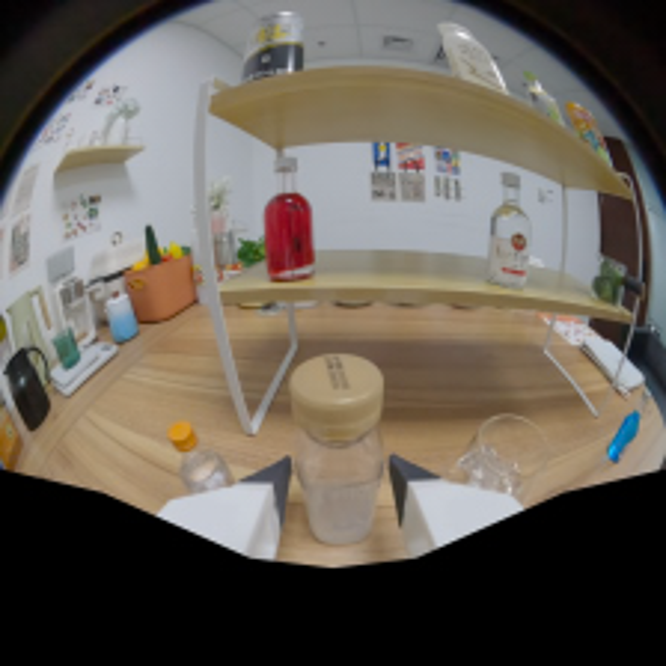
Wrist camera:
Query: At what distance from the camera does the tan lid at column 334, row 396 appear?
[a] 23.7 centimeters [b] 8.9 centimeters [c] 14.5 centimeters
Result: b
Query: Set the gripper width for the tan lid at column 334, row 396: how wide is it?
[a] 3.2 centimeters [b] 1.9 centimeters
Result: a
